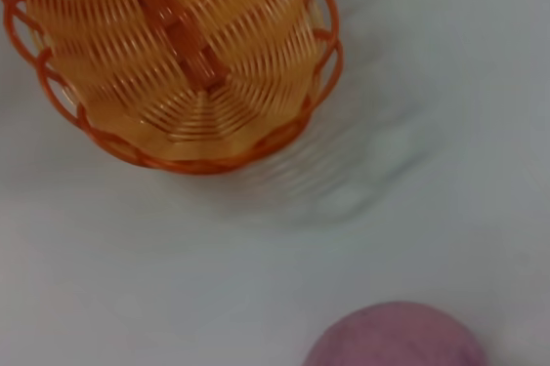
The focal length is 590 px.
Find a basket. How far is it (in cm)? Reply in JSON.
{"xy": [168, 10], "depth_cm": 28.3}
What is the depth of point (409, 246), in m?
0.233
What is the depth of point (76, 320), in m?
0.230
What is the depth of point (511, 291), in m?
0.224
